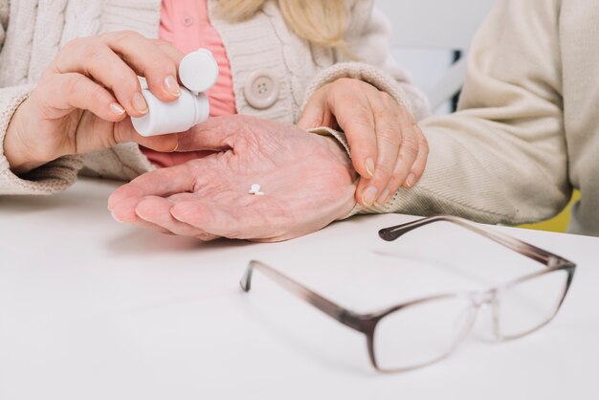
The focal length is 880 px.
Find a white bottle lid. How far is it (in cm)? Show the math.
Pixel: (198, 71)
Edges: (194, 93), (203, 49)
Size in the image = sqrt((203 - 194)^2 + (93 - 49)^2) = 45 px
Actual size: about 3.1 cm
Distance = focal length * actual size / size in the image = 880 * 3.1 / 45 = 60.6 cm
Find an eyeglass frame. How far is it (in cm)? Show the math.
Pixel: (475, 296)
Edges: (245, 290), (575, 267)
Size in the image = sqrt((575 - 245)^2 + (290 - 267)^2) = 331 px
Actual size: about 19.1 cm
Distance = focal length * actual size / size in the image = 880 * 19.1 / 331 = 50.8 cm
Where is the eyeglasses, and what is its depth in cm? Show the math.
Pixel: (449, 310)
Edges: (245, 290), (566, 290)
Size in the image = 566 - 245 = 321 px
Actual size: about 18.8 cm
Distance = focal length * actual size / size in the image = 880 * 18.8 / 321 = 51.5 cm
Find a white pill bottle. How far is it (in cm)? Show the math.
Pixel: (188, 100)
Edges: (147, 135), (214, 59)
Size in the image = sqrt((214 - 147)^2 + (135 - 59)^2) = 101 px
Actual size: about 7.0 cm
Distance = focal length * actual size / size in the image = 880 * 7.0 / 101 = 61.0 cm
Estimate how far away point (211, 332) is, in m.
0.508
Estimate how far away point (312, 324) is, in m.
0.517
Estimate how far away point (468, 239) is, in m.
0.656
